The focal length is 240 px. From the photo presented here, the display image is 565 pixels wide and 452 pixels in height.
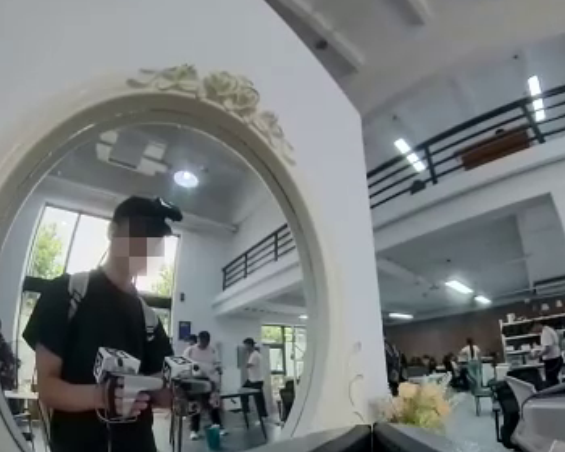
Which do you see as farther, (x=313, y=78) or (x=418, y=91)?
(x=418, y=91)

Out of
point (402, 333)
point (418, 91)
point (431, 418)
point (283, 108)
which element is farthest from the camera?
point (402, 333)

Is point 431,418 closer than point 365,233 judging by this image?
Yes

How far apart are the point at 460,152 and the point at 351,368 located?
3.23 meters

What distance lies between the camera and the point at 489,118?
91.91 inches

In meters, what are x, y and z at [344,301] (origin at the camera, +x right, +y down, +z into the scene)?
(0.110, 0.137, 0.426)

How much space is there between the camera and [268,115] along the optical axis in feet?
1.51

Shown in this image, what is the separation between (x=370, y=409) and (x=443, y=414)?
0.16 m

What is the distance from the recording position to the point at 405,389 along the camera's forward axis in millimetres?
349

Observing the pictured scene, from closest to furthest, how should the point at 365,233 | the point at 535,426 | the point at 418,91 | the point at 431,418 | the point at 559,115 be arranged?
1. the point at 535,426
2. the point at 431,418
3. the point at 365,233
4. the point at 559,115
5. the point at 418,91

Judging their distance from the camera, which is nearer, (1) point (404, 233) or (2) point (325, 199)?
(2) point (325, 199)

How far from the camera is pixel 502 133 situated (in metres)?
2.13

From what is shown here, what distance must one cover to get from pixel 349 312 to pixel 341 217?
0.733 feet

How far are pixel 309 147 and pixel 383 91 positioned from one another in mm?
4121

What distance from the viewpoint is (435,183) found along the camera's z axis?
2.62 metres

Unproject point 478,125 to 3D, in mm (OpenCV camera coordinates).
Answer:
(2335, -1507, 2505)

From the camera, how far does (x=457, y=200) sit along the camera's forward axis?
2104 mm

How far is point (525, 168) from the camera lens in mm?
1576

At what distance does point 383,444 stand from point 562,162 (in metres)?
2.80

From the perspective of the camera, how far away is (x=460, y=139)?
259.6 centimetres

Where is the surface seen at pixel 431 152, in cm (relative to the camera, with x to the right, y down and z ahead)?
(186.2, -109.1, 287.6)

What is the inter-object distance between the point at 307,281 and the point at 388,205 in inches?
108.00

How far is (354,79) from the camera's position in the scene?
173.85 inches
